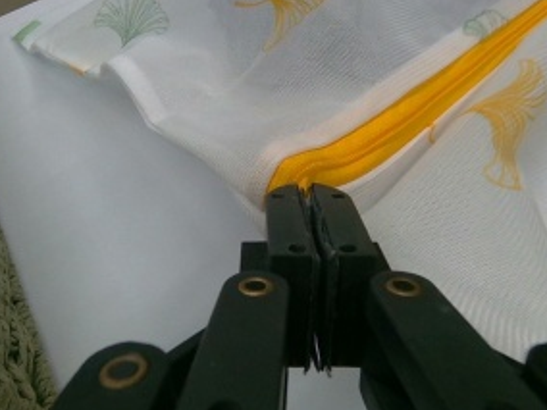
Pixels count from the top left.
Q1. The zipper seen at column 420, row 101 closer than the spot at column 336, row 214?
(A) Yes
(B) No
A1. B

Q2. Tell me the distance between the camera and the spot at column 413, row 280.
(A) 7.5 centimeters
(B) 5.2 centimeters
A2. A

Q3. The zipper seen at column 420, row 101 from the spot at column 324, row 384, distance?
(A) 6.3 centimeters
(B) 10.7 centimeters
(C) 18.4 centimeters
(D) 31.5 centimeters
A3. B

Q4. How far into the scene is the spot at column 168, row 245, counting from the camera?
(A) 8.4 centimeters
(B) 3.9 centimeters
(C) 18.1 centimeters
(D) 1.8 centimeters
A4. C

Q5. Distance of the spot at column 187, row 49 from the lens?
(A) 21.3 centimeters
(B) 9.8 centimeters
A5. A

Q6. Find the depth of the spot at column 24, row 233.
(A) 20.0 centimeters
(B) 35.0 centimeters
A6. A

